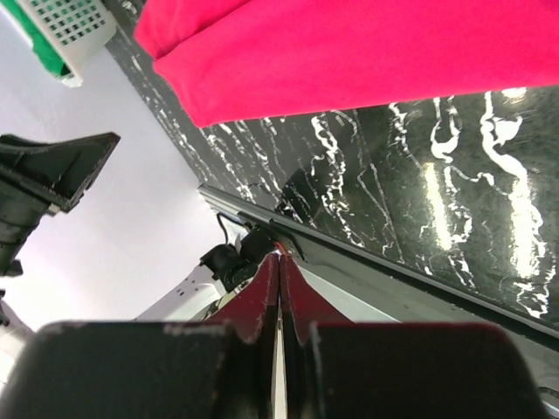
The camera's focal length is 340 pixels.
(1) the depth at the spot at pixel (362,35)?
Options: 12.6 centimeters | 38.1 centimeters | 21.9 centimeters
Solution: 21.9 centimeters
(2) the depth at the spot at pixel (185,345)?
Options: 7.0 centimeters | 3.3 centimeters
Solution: 3.3 centimeters
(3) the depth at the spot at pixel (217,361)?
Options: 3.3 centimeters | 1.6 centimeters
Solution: 3.3 centimeters
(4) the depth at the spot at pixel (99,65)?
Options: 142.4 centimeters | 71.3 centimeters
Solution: 71.3 centimeters
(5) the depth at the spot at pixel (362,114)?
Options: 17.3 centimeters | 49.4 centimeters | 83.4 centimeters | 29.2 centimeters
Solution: 29.2 centimeters
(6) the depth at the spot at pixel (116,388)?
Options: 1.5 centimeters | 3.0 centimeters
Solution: 3.0 centimeters
